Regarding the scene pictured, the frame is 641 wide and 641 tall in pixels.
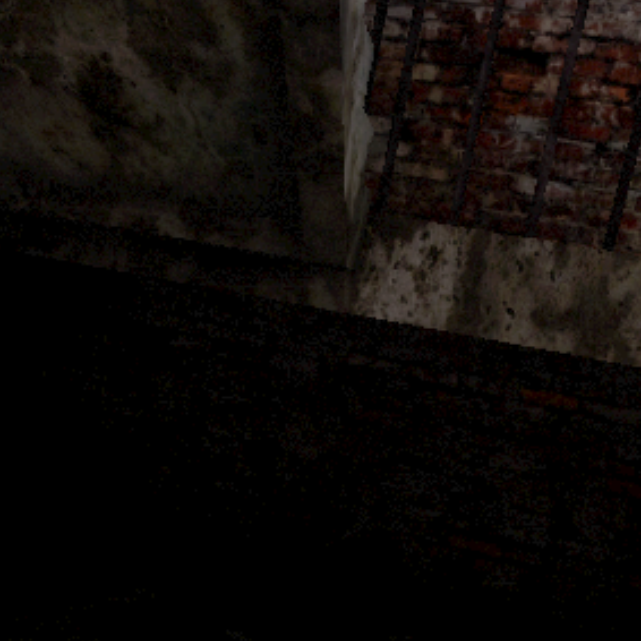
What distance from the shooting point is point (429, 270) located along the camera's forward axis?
2.35 meters

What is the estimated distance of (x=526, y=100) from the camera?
3856 mm

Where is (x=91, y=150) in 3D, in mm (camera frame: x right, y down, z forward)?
(-667, -470, 2213)

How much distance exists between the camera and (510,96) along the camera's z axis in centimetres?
387

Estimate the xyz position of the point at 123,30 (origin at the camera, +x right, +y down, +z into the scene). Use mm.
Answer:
(-468, -661, 1851)

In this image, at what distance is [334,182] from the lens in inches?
76.4

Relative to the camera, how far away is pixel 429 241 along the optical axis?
7.71 feet

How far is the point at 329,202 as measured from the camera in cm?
200

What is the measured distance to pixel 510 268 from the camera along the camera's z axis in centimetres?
230

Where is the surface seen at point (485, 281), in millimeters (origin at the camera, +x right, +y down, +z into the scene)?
(512, -99, 2316)

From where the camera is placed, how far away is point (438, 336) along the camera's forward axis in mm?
3919

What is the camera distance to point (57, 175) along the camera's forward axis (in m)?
2.35
